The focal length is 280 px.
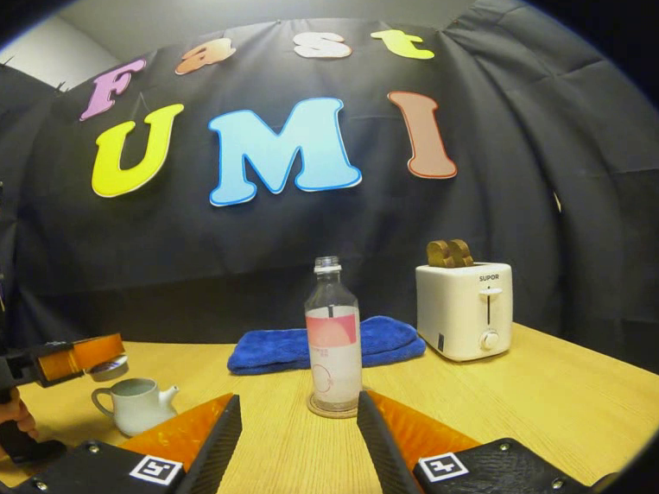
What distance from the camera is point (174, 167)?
1.950 feet

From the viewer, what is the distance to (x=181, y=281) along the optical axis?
0.574 metres

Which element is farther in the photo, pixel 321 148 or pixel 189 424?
pixel 321 148

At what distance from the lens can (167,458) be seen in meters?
0.055

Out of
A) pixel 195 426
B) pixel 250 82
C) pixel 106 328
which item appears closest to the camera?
pixel 195 426

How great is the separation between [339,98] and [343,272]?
20.60 inches

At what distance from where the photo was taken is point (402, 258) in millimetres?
602

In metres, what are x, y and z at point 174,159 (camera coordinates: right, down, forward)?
(-0.387, -0.273, 0.597)

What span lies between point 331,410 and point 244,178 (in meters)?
0.558

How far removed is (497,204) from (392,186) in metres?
0.303

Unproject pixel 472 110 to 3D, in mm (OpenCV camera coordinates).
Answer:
(446, -488, 658)

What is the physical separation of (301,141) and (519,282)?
0.691 m

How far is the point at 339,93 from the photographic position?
64.8 cm

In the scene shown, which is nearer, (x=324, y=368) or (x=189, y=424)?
(x=189, y=424)

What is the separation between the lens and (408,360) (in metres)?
0.405

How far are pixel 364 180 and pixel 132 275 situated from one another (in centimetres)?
63.3

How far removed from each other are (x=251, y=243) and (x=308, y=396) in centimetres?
39.2

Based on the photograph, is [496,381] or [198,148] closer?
[496,381]

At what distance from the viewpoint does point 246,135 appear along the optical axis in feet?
2.017

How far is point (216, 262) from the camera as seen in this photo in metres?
0.581

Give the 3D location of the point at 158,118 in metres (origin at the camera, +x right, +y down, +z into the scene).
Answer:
(-0.476, -0.453, 0.608)

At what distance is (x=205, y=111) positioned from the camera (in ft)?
2.040

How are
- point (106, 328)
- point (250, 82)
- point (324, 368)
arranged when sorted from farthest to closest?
point (250, 82) > point (106, 328) > point (324, 368)
